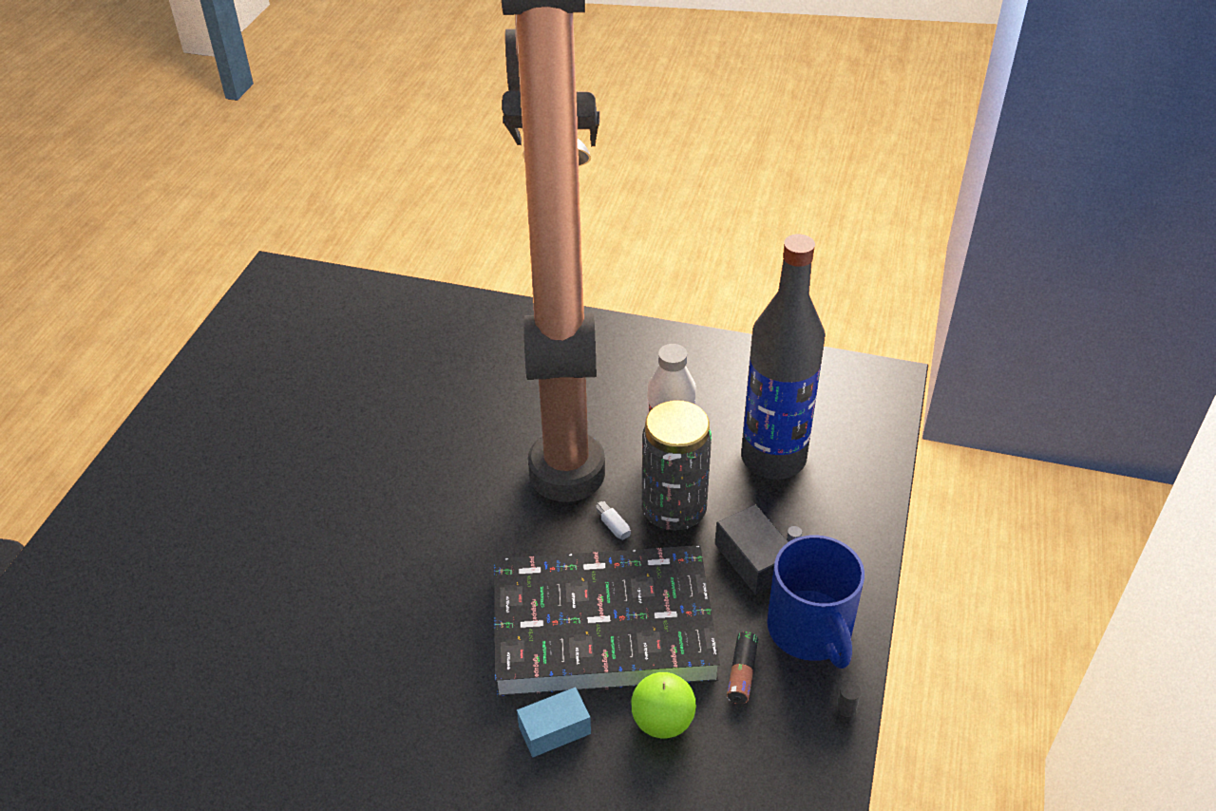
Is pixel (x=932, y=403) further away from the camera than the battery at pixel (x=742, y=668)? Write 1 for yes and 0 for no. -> 1
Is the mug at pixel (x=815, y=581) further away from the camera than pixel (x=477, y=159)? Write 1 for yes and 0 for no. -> 0
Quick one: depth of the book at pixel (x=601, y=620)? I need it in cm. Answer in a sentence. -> The camera sees the book at pixel (x=601, y=620) at a depth of 119.8cm.
